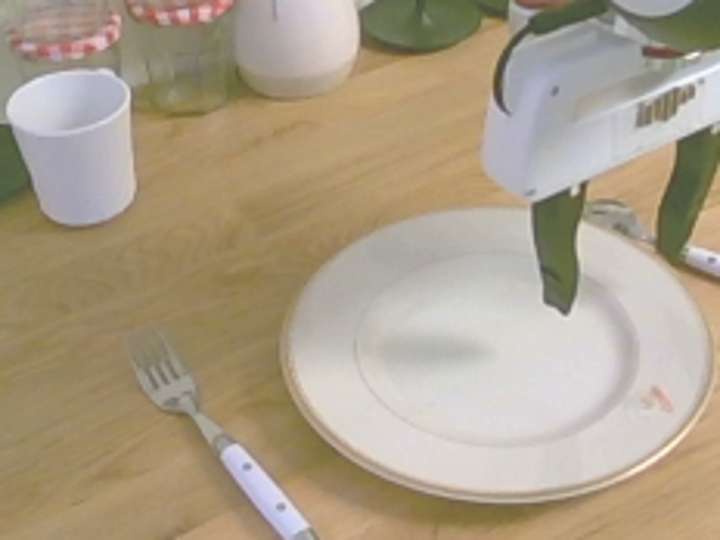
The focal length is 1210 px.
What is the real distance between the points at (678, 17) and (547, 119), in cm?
14.7
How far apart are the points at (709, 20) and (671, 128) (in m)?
0.21
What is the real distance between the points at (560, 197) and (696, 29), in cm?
19.8
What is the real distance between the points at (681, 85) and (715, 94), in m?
0.03
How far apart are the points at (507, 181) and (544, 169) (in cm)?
2.0
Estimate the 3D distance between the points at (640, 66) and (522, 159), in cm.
7.9
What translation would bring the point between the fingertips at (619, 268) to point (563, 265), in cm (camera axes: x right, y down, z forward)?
-4.0, -0.3, -4.6
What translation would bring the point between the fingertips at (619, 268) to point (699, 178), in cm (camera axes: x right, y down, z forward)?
4.4, -5.3, -1.7
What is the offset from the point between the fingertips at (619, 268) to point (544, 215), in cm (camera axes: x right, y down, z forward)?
-5.1, -3.1, -5.6
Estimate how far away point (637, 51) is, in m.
0.60
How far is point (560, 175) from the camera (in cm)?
61.7
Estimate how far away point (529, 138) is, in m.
0.59
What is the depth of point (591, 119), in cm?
61.0
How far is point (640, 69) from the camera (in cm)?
61.7
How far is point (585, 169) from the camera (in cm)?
62.7
